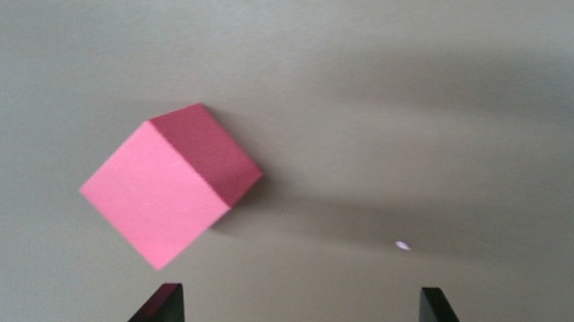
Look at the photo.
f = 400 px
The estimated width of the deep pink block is 79 mm.
